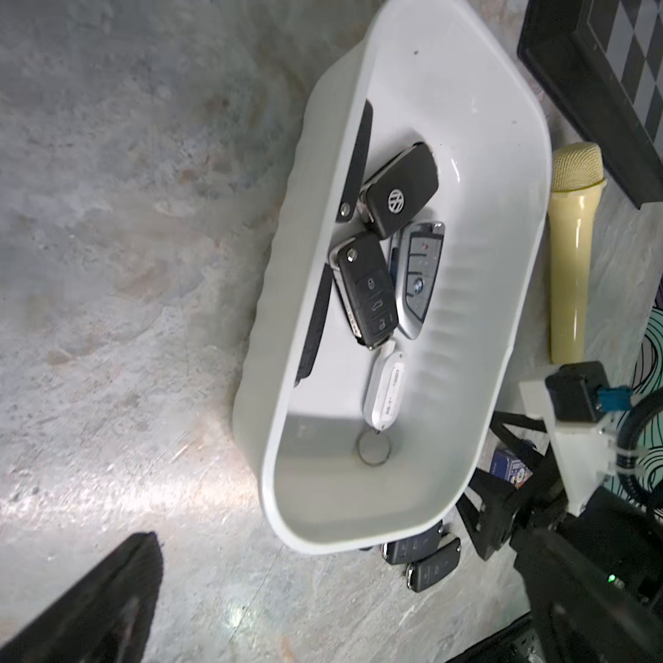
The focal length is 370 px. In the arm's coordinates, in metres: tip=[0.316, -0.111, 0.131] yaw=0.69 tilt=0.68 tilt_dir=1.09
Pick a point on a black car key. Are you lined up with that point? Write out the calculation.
Black car key: at (425, 572)
Where the gripper would land if it went straight down: (197, 398)
Offset right in the image ≈ 0.178 m
Offset up in the image ≈ -0.193 m
Image right, in the arm's axes = (cos(yaw), sin(yaw)) = (cos(0.69), sin(0.69)) = (0.771, 0.637)
Image up, in the arm's axes = (-sin(yaw), cos(yaw)) = (-0.637, 0.771)
Move = offset right × image right + offset up × image up = 0.178 × (0.771, 0.637) + (-0.193) × (-0.637, 0.771) = (0.260, -0.035) m
Target = tip + move = (0.316, -0.111) + (0.260, -0.035) = (0.576, -0.146) m
Length of the move = √(0.260² + (-0.035)²) = 0.262 m
Lined up (within 0.02 m)? 0.262 ≥ 0.02, so no
